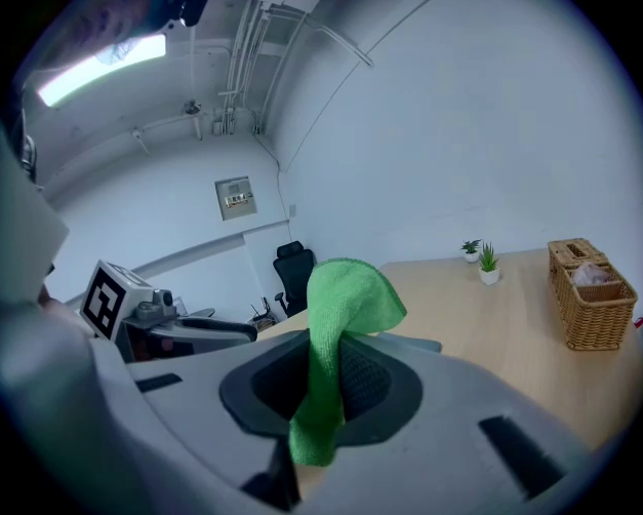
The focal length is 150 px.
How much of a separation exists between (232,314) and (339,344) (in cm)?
221.3

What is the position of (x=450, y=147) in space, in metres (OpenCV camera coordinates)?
(0.611, -0.521, 0.498)

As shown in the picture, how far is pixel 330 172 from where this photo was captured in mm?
1281

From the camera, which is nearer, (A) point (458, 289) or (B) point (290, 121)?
(A) point (458, 289)

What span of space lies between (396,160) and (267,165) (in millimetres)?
2034

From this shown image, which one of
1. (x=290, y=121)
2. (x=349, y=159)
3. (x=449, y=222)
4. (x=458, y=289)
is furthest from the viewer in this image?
(x=290, y=121)

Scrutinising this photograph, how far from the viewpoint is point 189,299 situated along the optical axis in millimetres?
1544

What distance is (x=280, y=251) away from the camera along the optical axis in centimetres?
203.7

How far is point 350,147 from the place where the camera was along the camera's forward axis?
0.999 m

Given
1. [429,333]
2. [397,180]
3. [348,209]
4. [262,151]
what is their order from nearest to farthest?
[429,333], [397,180], [348,209], [262,151]

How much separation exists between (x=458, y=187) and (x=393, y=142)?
1.505 ft

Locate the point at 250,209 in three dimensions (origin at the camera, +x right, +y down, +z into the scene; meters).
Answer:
(-0.986, -0.660, 1.985)

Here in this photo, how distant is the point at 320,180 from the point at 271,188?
1050 millimetres

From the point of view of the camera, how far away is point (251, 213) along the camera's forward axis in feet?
6.535

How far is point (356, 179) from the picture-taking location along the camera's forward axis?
1.074 m

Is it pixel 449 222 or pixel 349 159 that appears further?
pixel 349 159

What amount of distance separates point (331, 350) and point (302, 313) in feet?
2.092

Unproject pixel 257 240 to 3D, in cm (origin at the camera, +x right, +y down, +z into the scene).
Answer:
(-87.8, -23.2, 203.5)

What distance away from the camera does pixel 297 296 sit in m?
1.912

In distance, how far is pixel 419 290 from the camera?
19.96 inches

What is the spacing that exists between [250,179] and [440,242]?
2.352 m

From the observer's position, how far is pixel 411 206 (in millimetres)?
801

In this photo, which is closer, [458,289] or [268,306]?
[458,289]
